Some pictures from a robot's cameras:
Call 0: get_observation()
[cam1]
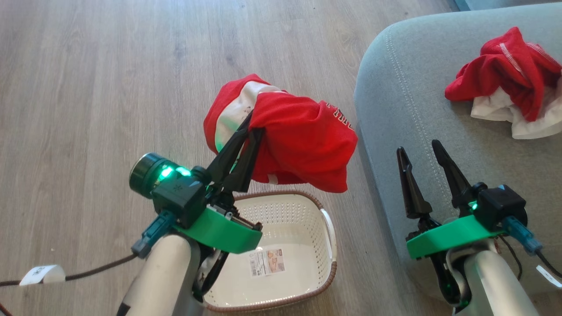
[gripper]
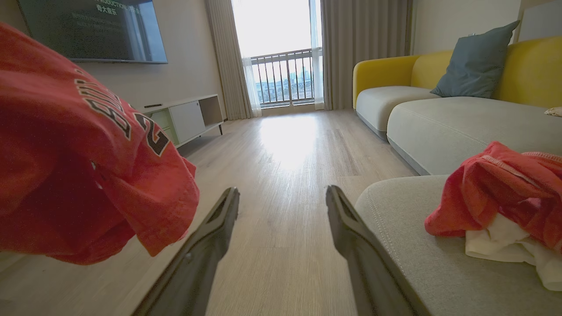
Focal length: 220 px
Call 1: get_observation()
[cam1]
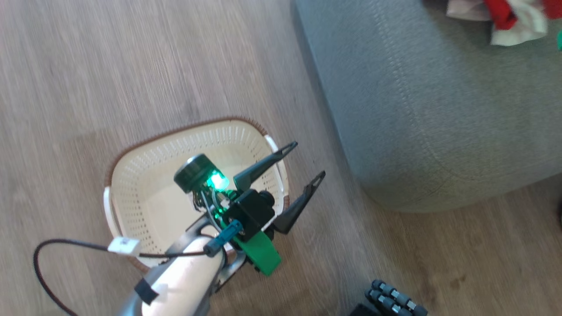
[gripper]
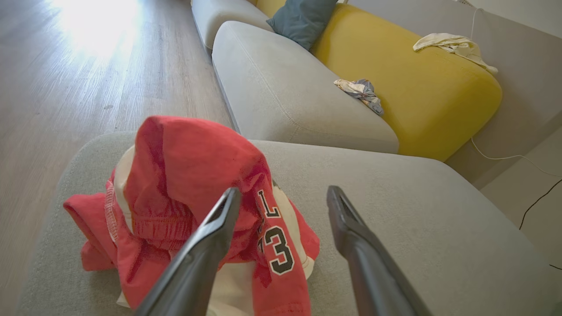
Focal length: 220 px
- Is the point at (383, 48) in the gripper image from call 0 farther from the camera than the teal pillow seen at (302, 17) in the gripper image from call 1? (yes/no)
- yes
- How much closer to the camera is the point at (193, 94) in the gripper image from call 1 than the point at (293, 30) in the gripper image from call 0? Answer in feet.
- 7.2 ft
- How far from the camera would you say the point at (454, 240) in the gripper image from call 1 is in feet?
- ~1.3 ft
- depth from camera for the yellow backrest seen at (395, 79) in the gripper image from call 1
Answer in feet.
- ~2.9 ft
